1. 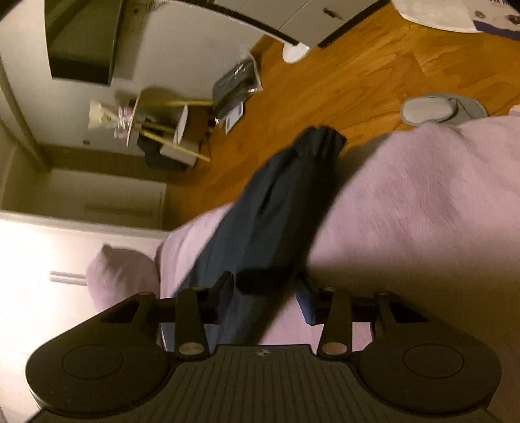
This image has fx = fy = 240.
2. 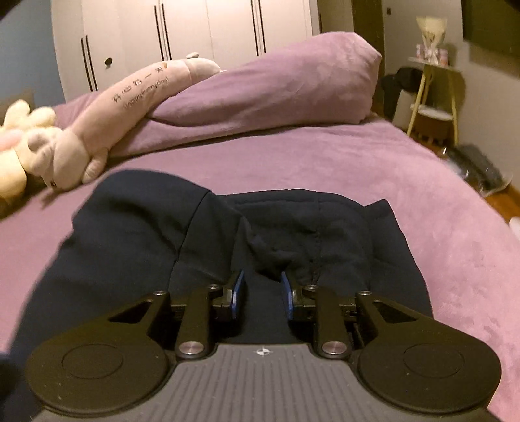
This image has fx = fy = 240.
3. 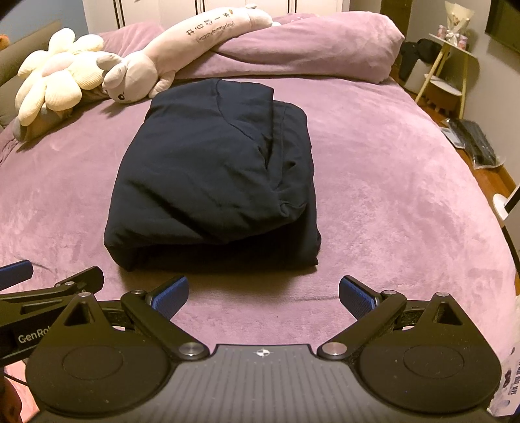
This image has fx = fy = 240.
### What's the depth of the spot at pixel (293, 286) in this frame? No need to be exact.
1 foot

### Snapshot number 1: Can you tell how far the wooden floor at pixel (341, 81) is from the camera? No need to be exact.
3 feet

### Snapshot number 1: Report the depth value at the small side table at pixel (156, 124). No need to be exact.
6 feet

